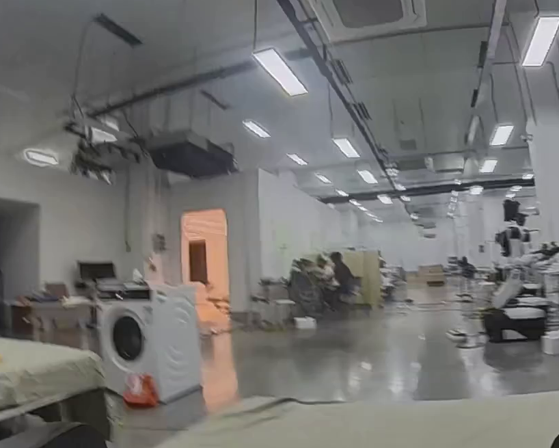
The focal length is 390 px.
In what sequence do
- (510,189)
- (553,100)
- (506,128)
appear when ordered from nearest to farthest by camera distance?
(553,100), (506,128), (510,189)

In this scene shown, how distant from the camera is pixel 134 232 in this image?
779.5cm

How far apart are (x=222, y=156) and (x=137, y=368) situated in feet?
18.578

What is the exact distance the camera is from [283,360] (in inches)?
161.18

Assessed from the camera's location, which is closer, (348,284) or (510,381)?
(510,381)

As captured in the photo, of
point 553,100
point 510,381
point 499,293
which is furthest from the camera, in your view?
point 553,100

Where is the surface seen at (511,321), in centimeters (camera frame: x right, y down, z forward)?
(242.3, 102.6, 350.0)

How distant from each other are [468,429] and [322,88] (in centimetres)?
787.0

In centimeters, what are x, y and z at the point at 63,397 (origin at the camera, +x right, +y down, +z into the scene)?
(-90.4, 68.5, 134.6)

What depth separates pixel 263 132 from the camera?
29.829 ft

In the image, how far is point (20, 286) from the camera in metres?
6.296

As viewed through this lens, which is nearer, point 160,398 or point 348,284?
point 160,398

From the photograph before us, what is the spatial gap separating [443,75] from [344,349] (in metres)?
6.234

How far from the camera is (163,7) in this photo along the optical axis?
5651 millimetres

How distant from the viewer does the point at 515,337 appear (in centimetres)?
348.5

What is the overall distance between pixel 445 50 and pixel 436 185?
3.008 m

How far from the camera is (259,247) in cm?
764.0

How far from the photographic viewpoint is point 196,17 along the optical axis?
5983 millimetres

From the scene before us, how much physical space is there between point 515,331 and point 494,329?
237mm

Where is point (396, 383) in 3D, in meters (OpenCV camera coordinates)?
(0.911, 1.278, 2.831)

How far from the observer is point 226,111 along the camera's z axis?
9.016 meters

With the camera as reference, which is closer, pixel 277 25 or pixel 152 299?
pixel 152 299

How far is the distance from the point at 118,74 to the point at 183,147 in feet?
8.027
